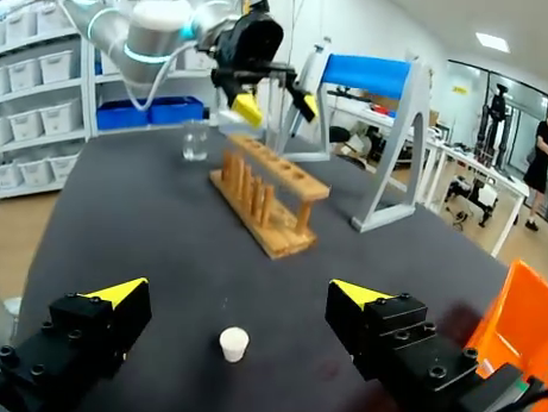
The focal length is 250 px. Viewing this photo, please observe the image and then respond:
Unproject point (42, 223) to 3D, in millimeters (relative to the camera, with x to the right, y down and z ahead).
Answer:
(-1664, 153, 1238)

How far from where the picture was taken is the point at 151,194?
1.285 ft

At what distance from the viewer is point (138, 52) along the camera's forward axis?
329 mm

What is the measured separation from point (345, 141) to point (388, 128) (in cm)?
40.6

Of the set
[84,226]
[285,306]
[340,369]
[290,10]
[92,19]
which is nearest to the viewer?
[340,369]

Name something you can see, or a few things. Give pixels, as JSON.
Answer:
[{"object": "glass beaker", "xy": [196, 141]}]

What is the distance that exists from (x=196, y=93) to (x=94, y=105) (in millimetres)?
1085

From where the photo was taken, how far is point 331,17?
2.474 m

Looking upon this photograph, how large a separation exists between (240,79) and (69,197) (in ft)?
1.175

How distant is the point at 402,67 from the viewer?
312mm

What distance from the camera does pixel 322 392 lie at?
0.160 meters

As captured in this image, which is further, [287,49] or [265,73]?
[287,49]

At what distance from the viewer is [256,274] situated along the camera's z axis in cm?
27.4

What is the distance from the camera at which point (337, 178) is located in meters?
0.552

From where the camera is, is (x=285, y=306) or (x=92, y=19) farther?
(x=92, y=19)

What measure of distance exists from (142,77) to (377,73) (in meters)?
0.421

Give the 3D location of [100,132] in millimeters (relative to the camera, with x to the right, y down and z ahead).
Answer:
(-1279, -544, 1485)

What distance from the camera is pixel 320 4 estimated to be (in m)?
2.317
